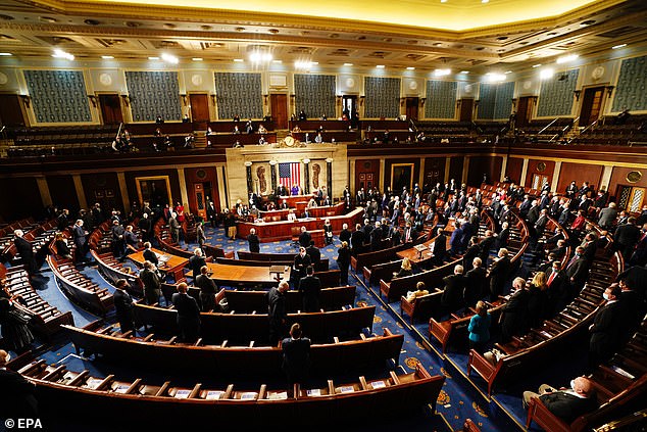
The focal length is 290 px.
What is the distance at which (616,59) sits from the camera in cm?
1548

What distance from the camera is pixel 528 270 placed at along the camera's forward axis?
8859 millimetres

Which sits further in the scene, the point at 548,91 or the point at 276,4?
the point at 548,91

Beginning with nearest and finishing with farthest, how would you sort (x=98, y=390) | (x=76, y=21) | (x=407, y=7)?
(x=98, y=390) < (x=76, y=21) < (x=407, y=7)

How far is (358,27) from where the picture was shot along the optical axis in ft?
42.3

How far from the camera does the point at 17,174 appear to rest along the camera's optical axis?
1313cm

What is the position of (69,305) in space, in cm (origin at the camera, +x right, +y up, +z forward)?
(-628, -222, 723)

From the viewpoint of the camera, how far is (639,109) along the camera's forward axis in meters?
14.9

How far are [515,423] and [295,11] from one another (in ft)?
48.2

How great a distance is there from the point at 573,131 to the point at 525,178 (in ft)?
13.3

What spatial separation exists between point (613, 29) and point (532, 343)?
1557cm

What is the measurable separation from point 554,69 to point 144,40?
77.2 ft

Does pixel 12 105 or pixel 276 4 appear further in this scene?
pixel 12 105

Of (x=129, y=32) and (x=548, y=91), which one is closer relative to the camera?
(x=129, y=32)

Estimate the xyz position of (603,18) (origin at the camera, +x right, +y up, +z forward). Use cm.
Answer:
(1141, 802, 1189)

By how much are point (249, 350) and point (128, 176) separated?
14061mm

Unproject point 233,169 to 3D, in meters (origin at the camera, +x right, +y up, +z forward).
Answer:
(-4.90, 2.54, 15.82)

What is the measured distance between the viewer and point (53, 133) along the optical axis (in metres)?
15.9

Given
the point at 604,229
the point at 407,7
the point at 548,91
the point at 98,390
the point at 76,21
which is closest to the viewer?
the point at 98,390

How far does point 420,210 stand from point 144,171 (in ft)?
45.0

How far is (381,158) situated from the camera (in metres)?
18.5

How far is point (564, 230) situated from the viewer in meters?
9.17

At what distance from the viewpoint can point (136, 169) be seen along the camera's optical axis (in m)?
14.7
